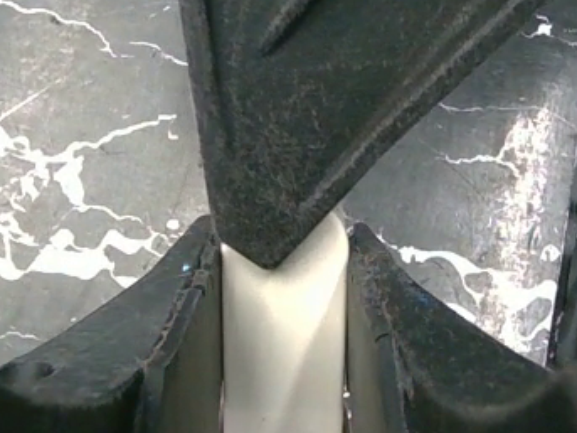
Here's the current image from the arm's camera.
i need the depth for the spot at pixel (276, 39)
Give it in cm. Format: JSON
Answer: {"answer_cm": 9.9}
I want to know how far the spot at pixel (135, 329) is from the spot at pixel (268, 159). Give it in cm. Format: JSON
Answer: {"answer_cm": 3.2}
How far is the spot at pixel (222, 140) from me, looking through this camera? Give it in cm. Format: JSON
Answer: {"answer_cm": 10.7}
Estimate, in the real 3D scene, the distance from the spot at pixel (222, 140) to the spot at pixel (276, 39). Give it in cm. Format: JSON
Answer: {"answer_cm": 1.7}
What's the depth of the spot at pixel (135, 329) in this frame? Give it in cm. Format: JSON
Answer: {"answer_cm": 9.0}
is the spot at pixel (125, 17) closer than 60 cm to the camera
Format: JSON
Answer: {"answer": true}
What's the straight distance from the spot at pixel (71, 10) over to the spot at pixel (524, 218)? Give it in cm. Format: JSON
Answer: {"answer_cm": 20.2}
